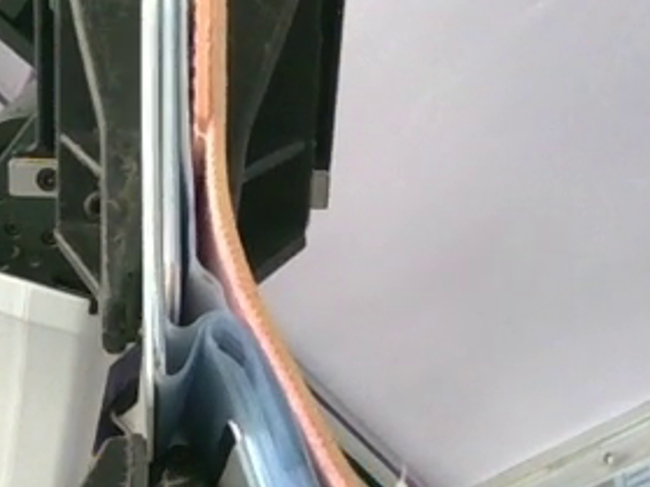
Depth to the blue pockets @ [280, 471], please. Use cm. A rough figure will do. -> 11 cm
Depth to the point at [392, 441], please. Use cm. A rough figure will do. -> 82 cm
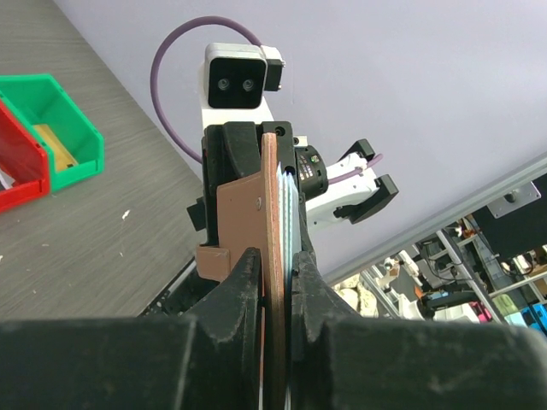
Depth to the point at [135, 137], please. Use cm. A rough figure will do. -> 85 cm
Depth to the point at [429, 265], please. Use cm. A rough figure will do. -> 104 cm
